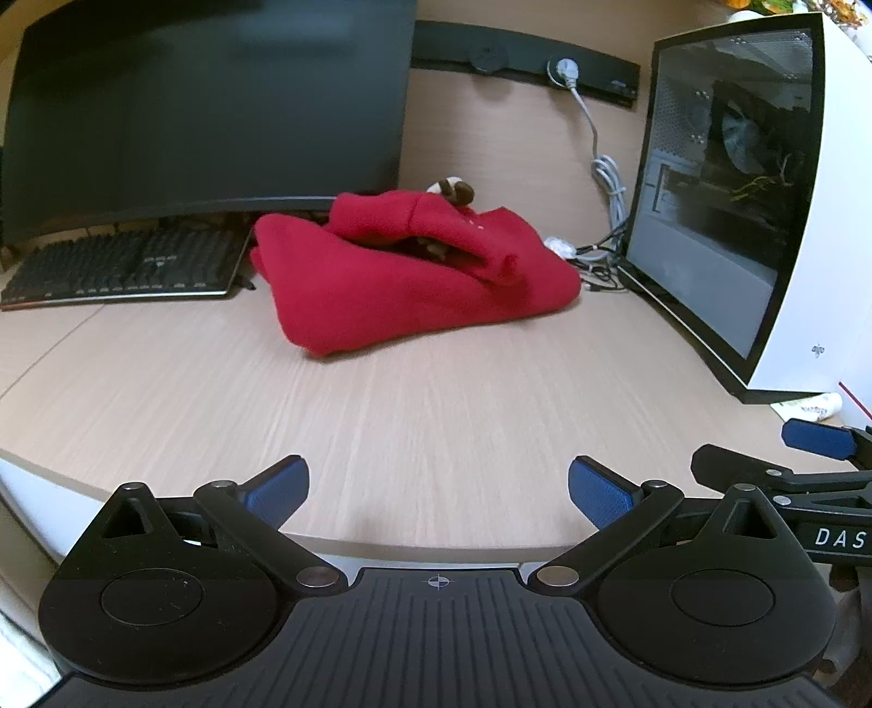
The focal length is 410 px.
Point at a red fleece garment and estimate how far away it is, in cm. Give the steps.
Position in the image: (415, 278)
Edges: (400, 190), (428, 334)
Apparent span = sqrt((428 - 400)^2 + (334 - 190)^2) = 147 px
Physical span: about 13.8 cm
Distance = focal length * physical span / apparent span = 410 * 13.8 / 147 = 38.5 cm
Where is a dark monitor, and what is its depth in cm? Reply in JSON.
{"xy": [207, 115], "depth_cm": 36.8}
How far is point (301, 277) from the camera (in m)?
0.323
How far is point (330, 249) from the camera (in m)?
0.354
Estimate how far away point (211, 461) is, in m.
0.224
